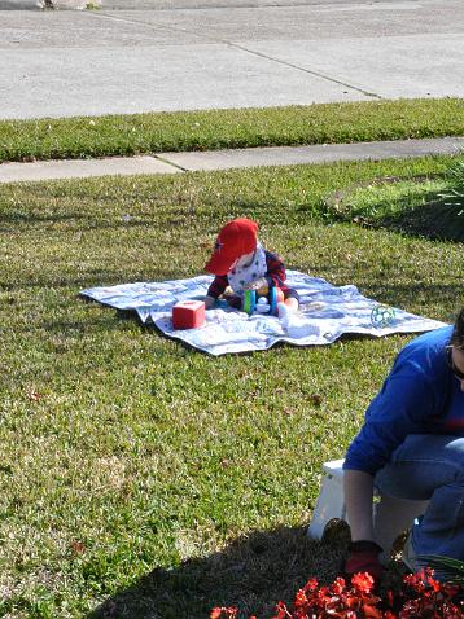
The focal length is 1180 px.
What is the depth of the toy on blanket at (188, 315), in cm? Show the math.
Opposite edges: (171, 315), (205, 315)
Actual size ≈ 18.0 cm
Size in the image = 205 − 171 = 34 px
Distance = focal length × actual size / size in the image = 1180 × 18.0 / 34 = 624.7 cm
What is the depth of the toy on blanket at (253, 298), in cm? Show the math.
Opposite edges: (242, 303), (282, 303)
Actual size ≈ 22.4 cm
Size in the image = 282 − 242 = 40 px
Distance = focal length × actual size / size in the image = 1180 × 22.4 / 40 = 660.8 cm
